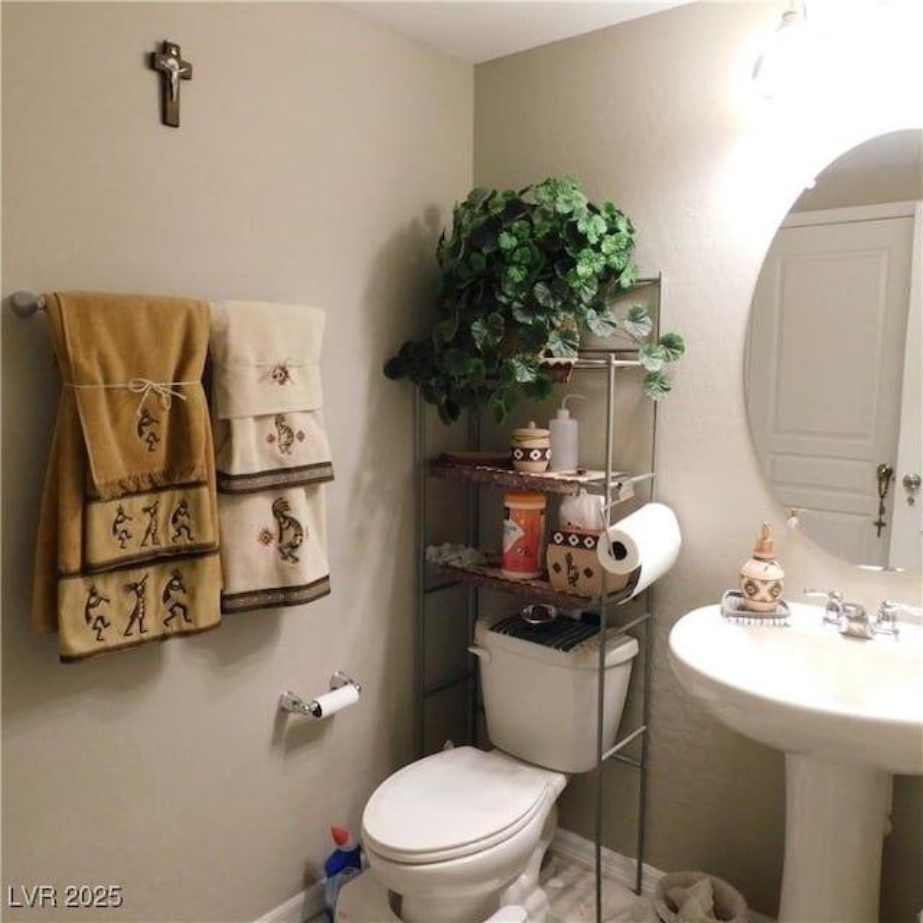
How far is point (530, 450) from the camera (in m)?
2.027
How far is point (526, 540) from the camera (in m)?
2.082
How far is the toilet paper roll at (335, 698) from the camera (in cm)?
195.8
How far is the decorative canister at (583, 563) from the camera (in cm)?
196.2
